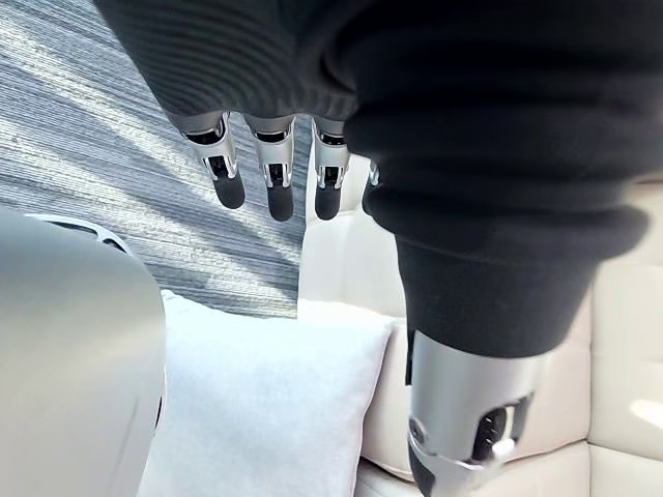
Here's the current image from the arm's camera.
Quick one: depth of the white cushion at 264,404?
404 millimetres

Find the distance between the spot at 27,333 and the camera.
88 millimetres

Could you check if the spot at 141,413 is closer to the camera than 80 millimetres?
no

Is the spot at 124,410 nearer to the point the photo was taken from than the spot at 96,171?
yes

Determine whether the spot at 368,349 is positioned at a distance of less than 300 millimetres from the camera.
no

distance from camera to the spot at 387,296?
507 millimetres

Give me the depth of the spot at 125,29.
61 millimetres

